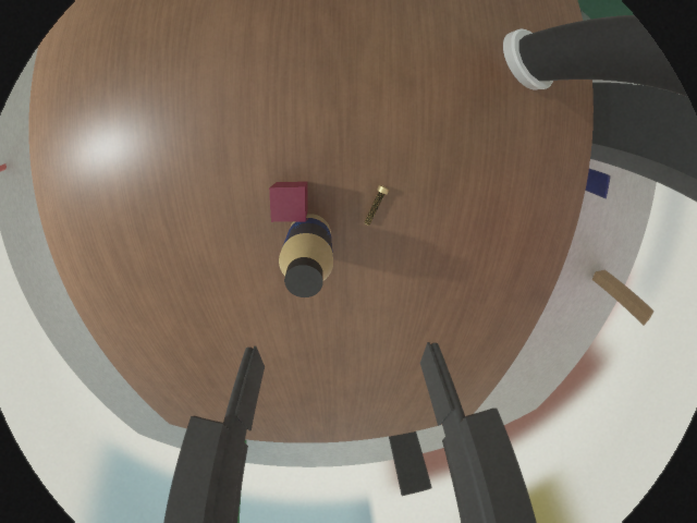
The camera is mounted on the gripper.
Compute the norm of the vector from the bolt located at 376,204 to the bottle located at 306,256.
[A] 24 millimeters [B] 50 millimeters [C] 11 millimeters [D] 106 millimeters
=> D
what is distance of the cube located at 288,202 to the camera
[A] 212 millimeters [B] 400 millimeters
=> A
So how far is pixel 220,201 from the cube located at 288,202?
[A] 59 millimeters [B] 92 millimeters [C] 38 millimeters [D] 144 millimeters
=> B
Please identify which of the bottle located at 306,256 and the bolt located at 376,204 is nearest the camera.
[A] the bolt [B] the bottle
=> B
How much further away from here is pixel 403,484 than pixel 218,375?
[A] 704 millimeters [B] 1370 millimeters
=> A
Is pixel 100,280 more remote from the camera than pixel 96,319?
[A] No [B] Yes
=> A
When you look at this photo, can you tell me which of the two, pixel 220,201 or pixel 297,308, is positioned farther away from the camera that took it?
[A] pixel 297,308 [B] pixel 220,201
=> A
